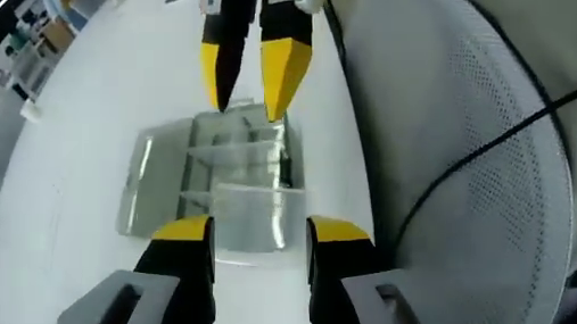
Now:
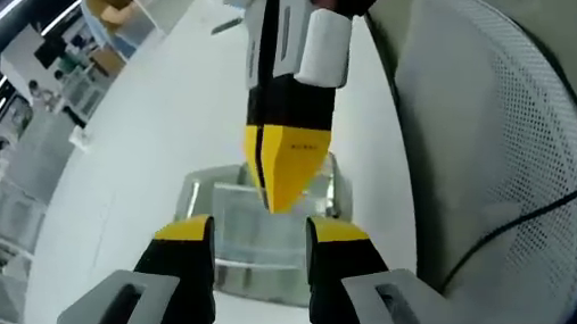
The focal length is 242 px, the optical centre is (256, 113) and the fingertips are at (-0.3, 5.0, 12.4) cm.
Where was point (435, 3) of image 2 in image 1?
out of view
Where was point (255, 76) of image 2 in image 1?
[217, 6]
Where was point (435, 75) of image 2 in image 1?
[383, 44]
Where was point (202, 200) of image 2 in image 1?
[155, 157]
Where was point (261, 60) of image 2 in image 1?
out of view
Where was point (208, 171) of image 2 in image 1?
[161, 126]
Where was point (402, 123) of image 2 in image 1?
[351, 91]
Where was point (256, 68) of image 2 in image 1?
[219, 0]
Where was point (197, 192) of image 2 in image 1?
[150, 149]
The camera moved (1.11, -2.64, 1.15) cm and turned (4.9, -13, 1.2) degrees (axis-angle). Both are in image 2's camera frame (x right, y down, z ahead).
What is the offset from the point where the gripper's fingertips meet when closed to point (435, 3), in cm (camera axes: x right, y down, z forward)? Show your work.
Match in image 1: out of view, so can't triangulate
Estimated depth ~ 18.1 cm
Right of the camera ~ 18.6 cm
Down from the camera ~ -11.5 cm
From the fingertips = (right, down, depth) - fingertips = (18.6, -11.5, 18.1) - (-0.3, 5.0, 12.4) = (18.9, -16.5, 5.7) cm
Is that point where the fingertips would close? no
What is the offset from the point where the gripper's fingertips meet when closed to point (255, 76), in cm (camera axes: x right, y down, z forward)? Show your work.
Match in image 1: (217, 6)
Lens distortion: too large to triangulate
Estimated depth ~ 14.8 cm
Right of the camera = (x - centre x) * depth / focal length = (255 - 256) * 14.8 / 242 = -0.1 cm
Down from the camera = (y - centre y) * depth / focal length = (76 - 113) * 14.8 / 242 = -2.3 cm
From the fingertips = (right, down, depth) - fingertips = (-0.1, -2.3, 14.8) - (-0.3, 5.0, 12.4) = (0.2, -7.3, 2.4) cm
Is that point where the fingertips would close? no
